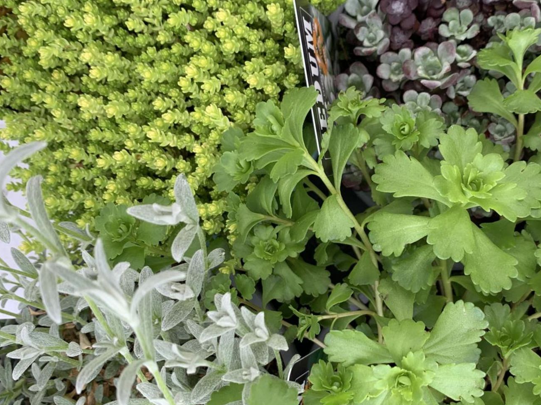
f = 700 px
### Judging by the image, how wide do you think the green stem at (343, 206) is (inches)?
0.1in

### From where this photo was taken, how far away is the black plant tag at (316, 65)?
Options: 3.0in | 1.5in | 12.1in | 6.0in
12.1in

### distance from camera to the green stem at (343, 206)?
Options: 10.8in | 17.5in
10.8in

